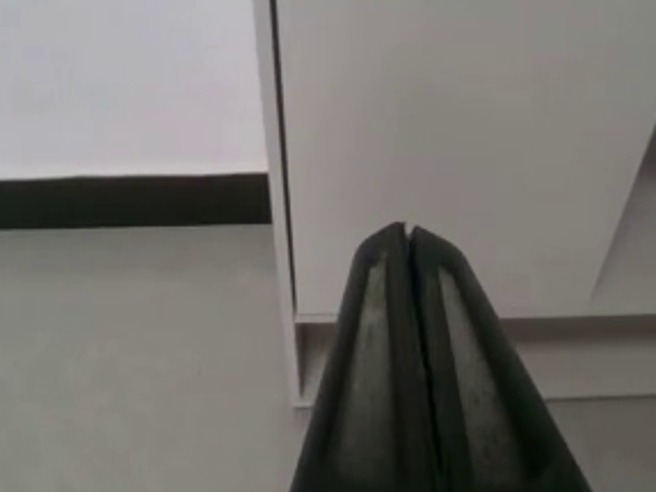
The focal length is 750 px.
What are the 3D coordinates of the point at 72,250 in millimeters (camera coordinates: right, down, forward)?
(-338, 7, 997)

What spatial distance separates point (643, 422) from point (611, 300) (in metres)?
0.186

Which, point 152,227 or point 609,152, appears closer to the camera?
point 609,152

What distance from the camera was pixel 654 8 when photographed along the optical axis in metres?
0.494

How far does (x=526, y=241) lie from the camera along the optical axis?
0.644 metres

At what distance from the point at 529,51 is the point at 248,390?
502 mm

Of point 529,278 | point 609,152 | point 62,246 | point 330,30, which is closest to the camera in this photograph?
point 330,30

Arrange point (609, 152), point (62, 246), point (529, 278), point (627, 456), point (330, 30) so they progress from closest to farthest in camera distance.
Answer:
1. point (330, 30)
2. point (609, 152)
3. point (529, 278)
4. point (627, 456)
5. point (62, 246)

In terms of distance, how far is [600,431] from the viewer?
2.661ft

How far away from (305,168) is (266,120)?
5.7 cm

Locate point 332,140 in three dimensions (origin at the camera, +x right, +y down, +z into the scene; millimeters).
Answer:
(3, -77, 557)

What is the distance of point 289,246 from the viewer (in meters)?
0.624

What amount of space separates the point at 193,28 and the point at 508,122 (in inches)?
16.57

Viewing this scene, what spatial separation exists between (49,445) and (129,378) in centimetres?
11.1

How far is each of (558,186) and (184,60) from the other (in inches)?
18.24

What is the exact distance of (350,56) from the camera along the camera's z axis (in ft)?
1.667

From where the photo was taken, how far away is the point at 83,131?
36.33 inches

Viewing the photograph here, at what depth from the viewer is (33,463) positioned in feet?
2.587

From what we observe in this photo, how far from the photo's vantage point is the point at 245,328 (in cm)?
90.9

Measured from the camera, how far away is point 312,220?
24.09 inches

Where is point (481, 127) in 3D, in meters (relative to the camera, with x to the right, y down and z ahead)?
(0.113, -0.088, 0.556)

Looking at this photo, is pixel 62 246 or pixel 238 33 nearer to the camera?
pixel 238 33

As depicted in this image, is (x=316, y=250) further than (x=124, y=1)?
No
